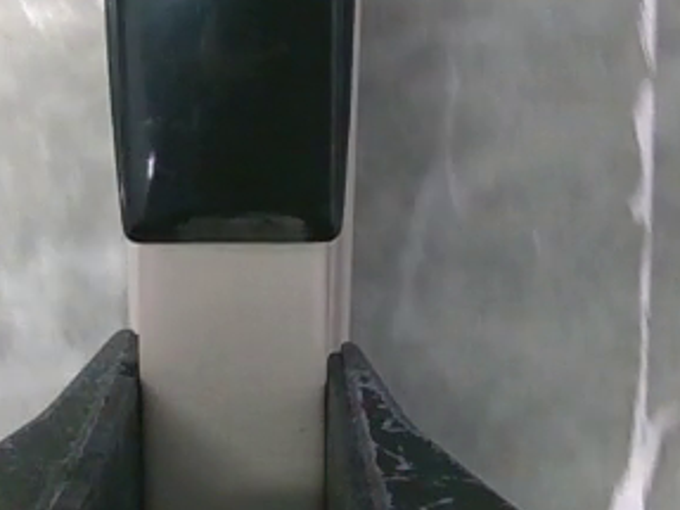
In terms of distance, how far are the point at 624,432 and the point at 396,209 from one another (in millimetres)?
57

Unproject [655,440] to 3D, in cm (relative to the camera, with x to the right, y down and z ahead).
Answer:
(5.5, 3.2, 18.3)

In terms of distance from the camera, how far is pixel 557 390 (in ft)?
0.58

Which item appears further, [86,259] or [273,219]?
[86,259]

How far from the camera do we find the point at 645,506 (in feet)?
0.61

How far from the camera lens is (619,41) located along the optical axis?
0.17 m

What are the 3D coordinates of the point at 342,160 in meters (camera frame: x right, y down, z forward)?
(0.000, -0.011, 0.121)

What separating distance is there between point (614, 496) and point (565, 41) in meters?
0.08

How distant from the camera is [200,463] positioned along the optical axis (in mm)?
128

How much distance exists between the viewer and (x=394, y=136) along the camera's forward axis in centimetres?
16.5

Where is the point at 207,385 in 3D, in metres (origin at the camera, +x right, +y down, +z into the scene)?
(-0.016, 0.016, 0.125)

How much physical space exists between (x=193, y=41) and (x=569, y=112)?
0.252 feet

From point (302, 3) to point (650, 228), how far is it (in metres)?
0.09

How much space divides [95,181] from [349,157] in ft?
0.17

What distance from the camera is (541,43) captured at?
16.6cm

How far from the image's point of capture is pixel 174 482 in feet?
0.42

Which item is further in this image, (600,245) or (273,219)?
(600,245)

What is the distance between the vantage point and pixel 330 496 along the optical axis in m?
0.12

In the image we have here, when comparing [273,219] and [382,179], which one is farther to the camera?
[382,179]

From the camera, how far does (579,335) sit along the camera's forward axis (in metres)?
0.18

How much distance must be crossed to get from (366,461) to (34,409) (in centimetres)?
8.4
